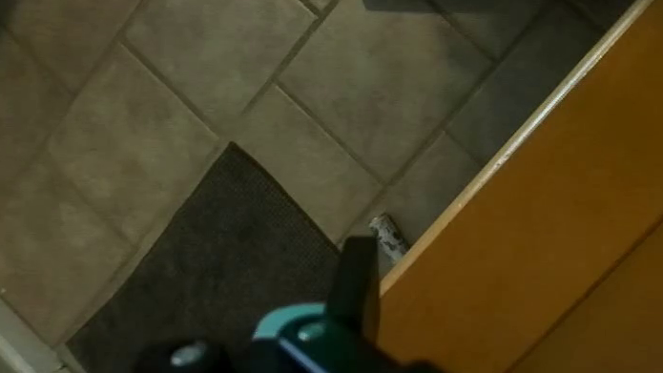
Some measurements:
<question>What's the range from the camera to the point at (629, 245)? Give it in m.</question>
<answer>The range from the camera to the point at (629, 245) is 0.35 metres.</answer>
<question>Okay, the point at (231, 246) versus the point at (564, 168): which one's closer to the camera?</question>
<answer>Comparing the point at (231, 246) with the point at (564, 168), the nearer to the camera is the point at (564, 168).</answer>
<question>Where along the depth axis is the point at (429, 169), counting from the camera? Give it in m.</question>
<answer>The distance between the lens and the point at (429, 169) is 1.26 metres.</answer>
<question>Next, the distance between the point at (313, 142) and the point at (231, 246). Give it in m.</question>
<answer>Going straight from the point at (313, 142) to the point at (231, 246) covers 0.27 metres.</answer>
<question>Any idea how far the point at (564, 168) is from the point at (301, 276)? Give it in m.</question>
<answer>The actual distance between the point at (564, 168) and the point at (301, 276) is close to 1.04 metres.</answer>
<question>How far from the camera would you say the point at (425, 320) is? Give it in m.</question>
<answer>The camera is separated from the point at (425, 320) by 0.39 metres.</answer>
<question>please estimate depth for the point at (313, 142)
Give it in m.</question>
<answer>The point at (313, 142) sits 1.34 metres from the camera.</answer>
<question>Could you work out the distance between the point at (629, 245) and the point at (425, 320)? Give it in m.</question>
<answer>Between the point at (629, 245) and the point at (425, 320), the distance is 0.12 metres.</answer>
